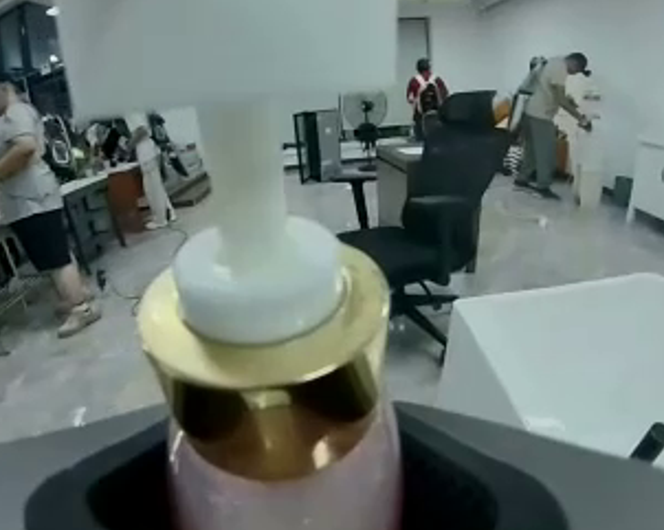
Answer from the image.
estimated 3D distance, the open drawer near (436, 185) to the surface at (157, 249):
not in this picture
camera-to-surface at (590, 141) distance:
2.96 metres
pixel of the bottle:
(278, 502)
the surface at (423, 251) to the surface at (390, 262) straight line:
0.18 metres
